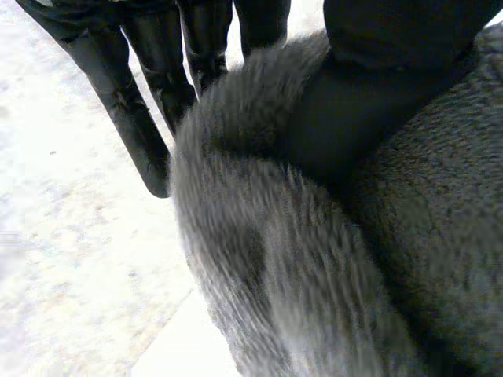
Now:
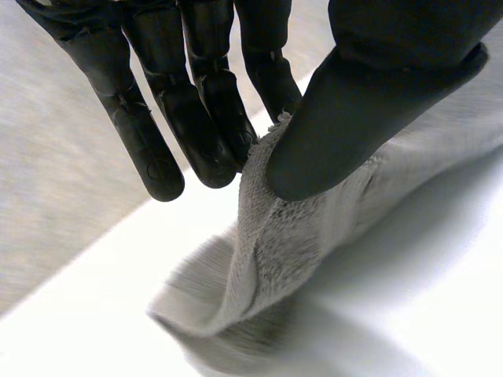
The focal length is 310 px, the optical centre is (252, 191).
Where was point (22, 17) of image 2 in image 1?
[67, 58]
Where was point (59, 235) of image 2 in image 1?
[148, 293]
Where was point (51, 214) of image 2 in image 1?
[135, 270]
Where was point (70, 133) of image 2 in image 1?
[138, 174]
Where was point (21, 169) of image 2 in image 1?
[95, 226]
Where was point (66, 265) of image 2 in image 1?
[162, 326]
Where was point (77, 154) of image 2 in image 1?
[149, 196]
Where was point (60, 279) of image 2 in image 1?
[159, 347]
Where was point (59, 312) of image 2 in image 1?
out of view
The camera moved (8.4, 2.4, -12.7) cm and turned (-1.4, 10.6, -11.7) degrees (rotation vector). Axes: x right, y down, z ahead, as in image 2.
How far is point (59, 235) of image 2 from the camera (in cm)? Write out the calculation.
Match in image 1: (148, 293)
Lens distortion: small
Corrected for the turn = (148, 293) rotated by (1.4, -10.6, 11.7) degrees = (60, 262)
Disparity in y = 262 - 235 = 27 px
Pixels from centre = 262 - 191 = 71 px
Depth = (focal length × move down - pixels from centre × move ahead) / disparity = (310 × 2.4 - 71 × (-12.7)) / 27 = (744 - (-901.7)) / 27 = 1645.7 / 27 = 61.0 cm
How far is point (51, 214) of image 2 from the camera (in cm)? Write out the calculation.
Match in image 1: (135, 270)
Lens distortion: small
Corrected for the turn = (135, 270) rotated by (1.4, -10.6, 11.7) degrees = (50, 236)
Disparity in y = 236 - 214 = 22 px
Pixels from centre = 236 - 191 = 45 px
Depth = (focal length × move down - pixels from centre × move ahead) / disparity = (310 × 2.4 - 45 × (-12.7)) / 22 = (744 - (-571.5)) / 22 = 1315.5 / 22 = 59.8 cm
